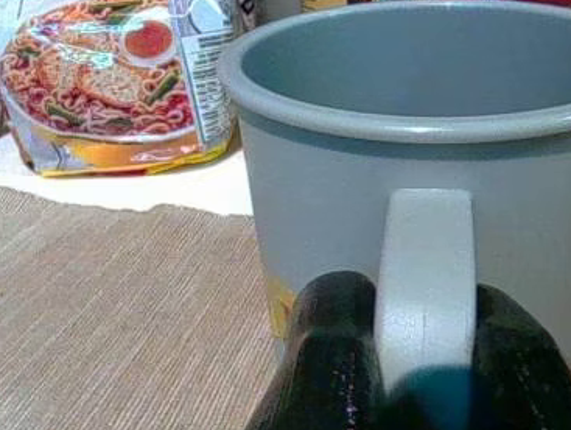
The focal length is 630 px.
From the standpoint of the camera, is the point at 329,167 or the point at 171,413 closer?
the point at 329,167

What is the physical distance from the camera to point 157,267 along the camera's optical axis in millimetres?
208

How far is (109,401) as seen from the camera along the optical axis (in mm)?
156

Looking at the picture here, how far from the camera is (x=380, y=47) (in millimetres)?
157

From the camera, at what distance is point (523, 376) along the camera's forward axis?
6.2cm

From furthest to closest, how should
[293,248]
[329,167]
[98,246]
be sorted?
[98,246]
[293,248]
[329,167]

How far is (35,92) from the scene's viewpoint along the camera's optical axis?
0.835 ft

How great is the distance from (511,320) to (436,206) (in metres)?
0.023

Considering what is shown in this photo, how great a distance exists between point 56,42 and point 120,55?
0.077 feet

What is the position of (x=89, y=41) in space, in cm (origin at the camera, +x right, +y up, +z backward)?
(-7.1, 6.3, -24.6)

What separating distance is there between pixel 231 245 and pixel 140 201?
5.1 cm

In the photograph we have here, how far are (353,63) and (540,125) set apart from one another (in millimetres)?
78

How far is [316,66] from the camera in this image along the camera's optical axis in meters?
0.153

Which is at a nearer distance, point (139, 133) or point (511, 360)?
point (511, 360)

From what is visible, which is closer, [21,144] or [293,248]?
[293,248]

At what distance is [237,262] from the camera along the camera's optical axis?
0.671 ft

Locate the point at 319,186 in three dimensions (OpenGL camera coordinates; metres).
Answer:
(0.006, 0.005, -0.103)

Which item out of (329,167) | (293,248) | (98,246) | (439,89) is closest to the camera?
(329,167)

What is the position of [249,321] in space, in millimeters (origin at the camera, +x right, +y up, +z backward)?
(-10, -30, -176)

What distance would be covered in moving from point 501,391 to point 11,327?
6.31 inches

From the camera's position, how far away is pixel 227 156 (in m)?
0.275

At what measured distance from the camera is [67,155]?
0.866ft
